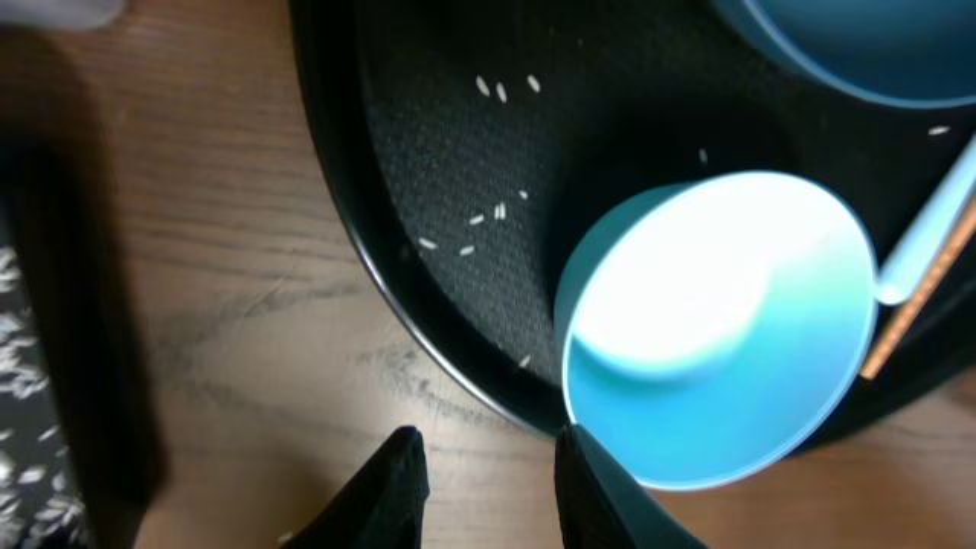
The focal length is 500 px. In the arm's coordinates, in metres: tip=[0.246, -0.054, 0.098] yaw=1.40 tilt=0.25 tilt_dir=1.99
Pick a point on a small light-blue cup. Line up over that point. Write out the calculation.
Small light-blue cup: at (717, 307)
Going straight down, the gripper lands at: (435, 282)
Error right in the picture ≈ 0.124 m
Error up in the picture ≈ -0.020 m
Picture right, in the arm's axes = (cos(yaw), sin(yaw)) = (cos(1.40), sin(1.40)) = (0.170, 0.985)
Picture up, in the arm's axes = (-sin(yaw), cos(yaw)) = (-0.985, 0.170)
Move = error right × picture right + error up × picture up = 0.124 × (0.170, 0.985) + (-0.020) × (-0.985, 0.170) = (0.041, 0.119) m
Goal = tip + move = (0.246, -0.054) + (0.041, 0.119) = (0.287, 0.065) m
Distance to move = √(0.041² + 0.119²) = 0.126 m
Lined up to begin with (within 0.02 m)? 0.126 ≥ 0.02, so no
